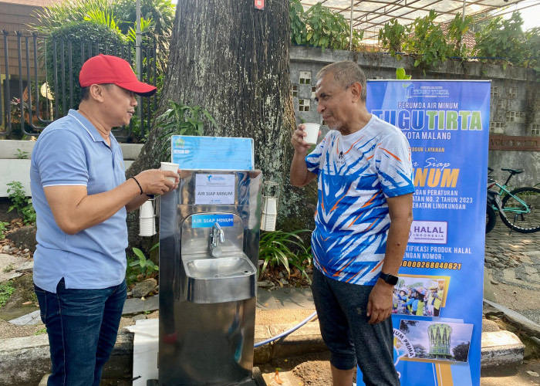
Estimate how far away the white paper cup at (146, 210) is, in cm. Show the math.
Edges: (147, 200), (147, 218)
Physical size ≈ 10.1 cm
Size in pixels = 218 - 200 = 18 px
Focal length ≈ 390 px
Distance from the camera = focal length × physical size / size in pixels = 390 × 10.1 / 18 = 218.8 cm
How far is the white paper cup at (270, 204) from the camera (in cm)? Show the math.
Edges: (269, 196), (269, 215)
Physical size ≈ 13.4 cm
Size in pixels = 215 - 196 = 19 px
Distance from the camera = focal length × physical size / size in pixels = 390 × 13.4 / 19 = 275.1 cm
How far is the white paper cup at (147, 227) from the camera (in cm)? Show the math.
Edges: (147, 217), (147, 236)
Physical size ≈ 11.3 cm
Size in pixels = 236 - 217 = 19 px
Distance from the camera = focal length × physical size / size in pixels = 390 × 11.3 / 19 = 231.9 cm
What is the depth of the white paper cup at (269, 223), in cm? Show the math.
Edges: (268, 214), (268, 231)
Physical size ≈ 12.2 cm
Size in pixels = 231 - 214 = 17 px
Distance from the camera = focal length × physical size / size in pixels = 390 × 12.2 / 17 = 279.9 cm
